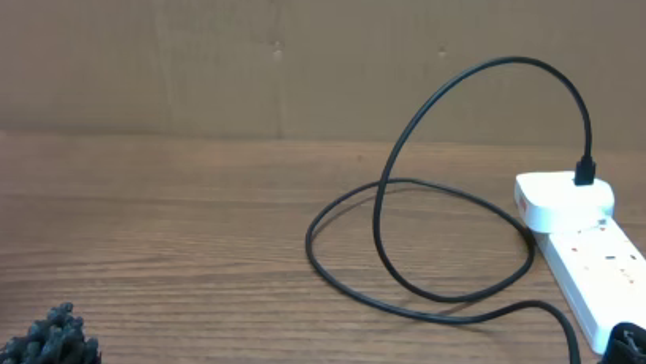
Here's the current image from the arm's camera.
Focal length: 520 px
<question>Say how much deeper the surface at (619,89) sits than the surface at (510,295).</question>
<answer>6.9 inches</answer>
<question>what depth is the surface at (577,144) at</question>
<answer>23.2 inches</answer>
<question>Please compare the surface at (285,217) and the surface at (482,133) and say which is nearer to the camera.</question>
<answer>the surface at (285,217)</answer>
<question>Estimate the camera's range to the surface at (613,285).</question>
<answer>13.3 inches</answer>
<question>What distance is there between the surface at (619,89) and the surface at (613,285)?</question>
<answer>12.1 inches</answer>
